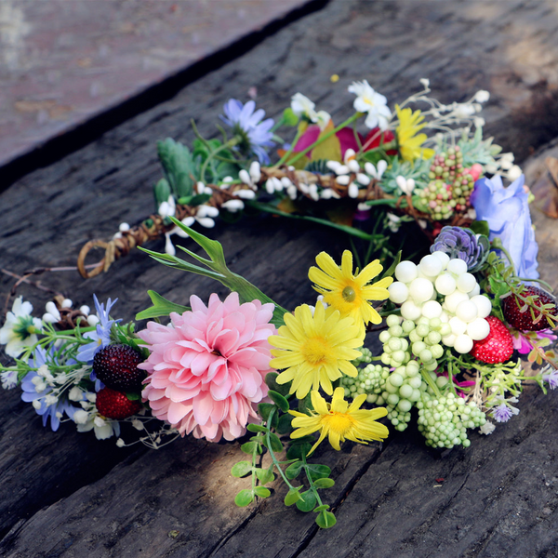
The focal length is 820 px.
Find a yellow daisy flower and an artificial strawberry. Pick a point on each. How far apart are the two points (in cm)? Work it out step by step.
Yellow daisy flower: pixel (339, 420), depth ≈ 29.7 cm
Artificial strawberry: pixel (119, 367), depth ≈ 31.2 cm
Difference across the image ≈ 8.4 cm
Depth difference = 31.2 − 29.7 = 1.5 cm
Straight-line distance = √(difference across the image² + depth difference²) = √(8.4² + 1.5²) = 8.5 cm
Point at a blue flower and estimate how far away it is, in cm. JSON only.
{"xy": [509, 220], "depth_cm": 35.3}
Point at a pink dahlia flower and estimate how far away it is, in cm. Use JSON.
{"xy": [208, 365], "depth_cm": 29.8}
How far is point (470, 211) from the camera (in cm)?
37.8
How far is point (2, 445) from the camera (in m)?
0.345
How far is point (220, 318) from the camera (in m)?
0.300
